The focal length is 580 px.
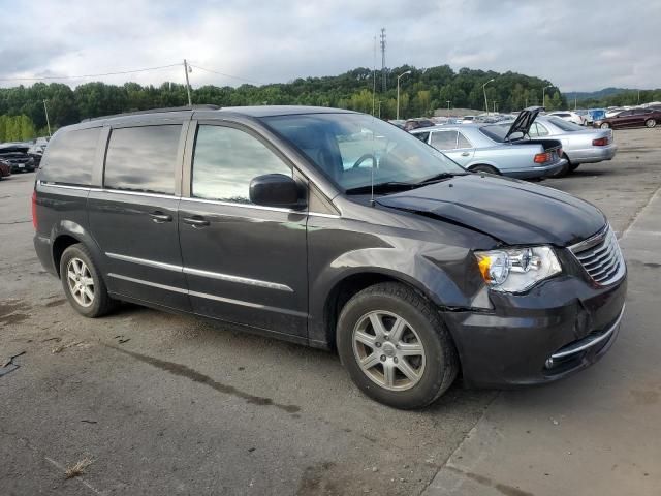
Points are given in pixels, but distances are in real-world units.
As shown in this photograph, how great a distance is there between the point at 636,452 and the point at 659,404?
563 mm

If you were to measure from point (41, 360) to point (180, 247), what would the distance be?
145 centimetres

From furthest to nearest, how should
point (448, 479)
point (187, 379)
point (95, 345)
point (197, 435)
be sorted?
point (95, 345), point (187, 379), point (197, 435), point (448, 479)

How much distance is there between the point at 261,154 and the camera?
3.80 meters

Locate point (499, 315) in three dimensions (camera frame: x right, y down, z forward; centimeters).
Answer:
(85, 34, 292)

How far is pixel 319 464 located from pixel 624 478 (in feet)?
4.66

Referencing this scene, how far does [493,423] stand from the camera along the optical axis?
10.5 feet

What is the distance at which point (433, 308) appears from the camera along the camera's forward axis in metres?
3.11

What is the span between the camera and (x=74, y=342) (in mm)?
4750

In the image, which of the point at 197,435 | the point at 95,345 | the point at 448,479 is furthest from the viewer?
the point at 95,345

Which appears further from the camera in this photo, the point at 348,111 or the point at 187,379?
the point at 348,111

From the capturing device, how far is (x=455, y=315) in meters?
3.00

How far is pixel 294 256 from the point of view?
11.7 ft

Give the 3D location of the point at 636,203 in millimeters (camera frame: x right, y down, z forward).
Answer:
(5178, -760, 9812)

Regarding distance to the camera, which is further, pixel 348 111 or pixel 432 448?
pixel 348 111

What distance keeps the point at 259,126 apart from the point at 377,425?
2.03 metres

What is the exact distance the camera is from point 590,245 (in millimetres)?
3246

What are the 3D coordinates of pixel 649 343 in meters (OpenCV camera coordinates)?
(2.22, 0.67, 4.05)

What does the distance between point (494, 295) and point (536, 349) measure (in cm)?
34

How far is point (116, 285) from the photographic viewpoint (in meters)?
4.86

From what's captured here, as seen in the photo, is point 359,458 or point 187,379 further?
point 187,379

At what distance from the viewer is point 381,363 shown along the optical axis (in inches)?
132

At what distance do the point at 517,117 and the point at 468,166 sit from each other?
1735 mm
